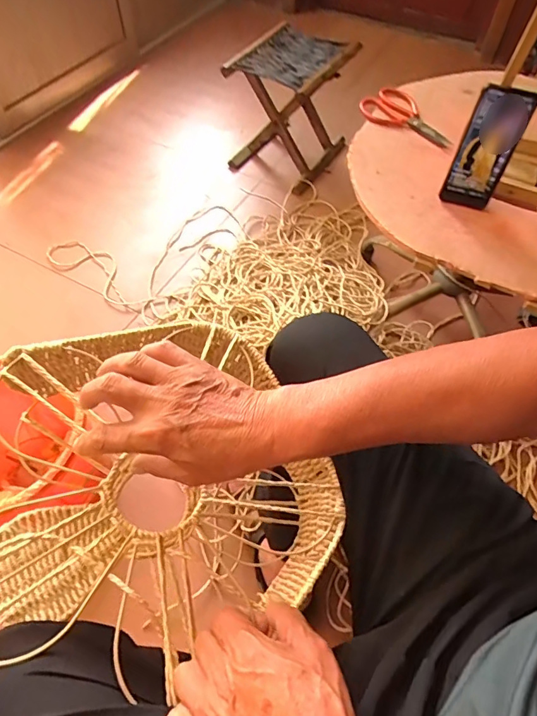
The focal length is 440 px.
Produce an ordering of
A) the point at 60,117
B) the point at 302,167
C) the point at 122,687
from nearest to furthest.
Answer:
1. the point at 122,687
2. the point at 302,167
3. the point at 60,117

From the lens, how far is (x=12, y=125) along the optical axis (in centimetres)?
133.3

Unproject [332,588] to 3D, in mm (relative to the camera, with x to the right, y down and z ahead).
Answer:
(107, 386, 739)

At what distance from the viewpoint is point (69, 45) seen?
1339mm

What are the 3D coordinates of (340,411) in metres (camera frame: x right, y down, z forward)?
(0.055, 0.041, 0.340)

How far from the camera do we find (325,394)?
1.148 feet

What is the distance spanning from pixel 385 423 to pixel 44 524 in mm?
373

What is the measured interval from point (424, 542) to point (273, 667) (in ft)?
0.56

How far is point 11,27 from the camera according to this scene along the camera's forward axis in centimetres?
121.1

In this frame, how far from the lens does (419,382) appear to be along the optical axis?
1.106 ft

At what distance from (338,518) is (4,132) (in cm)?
152.0

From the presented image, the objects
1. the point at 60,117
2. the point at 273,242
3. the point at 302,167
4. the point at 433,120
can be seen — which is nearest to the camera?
the point at 433,120

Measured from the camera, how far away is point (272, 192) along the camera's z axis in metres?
1.27

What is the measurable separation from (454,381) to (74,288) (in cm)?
99.3

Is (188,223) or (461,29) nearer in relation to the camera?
(461,29)

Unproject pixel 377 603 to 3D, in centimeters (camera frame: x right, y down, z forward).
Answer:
(10.0, 22.5, 40.3)

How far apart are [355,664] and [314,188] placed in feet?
3.81

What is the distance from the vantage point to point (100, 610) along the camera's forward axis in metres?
0.44

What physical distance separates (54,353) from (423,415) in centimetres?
35.2

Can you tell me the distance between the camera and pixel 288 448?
345 millimetres

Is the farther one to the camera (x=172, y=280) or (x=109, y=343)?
(x=172, y=280)

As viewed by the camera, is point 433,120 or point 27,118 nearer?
point 433,120

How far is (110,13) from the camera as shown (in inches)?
54.10
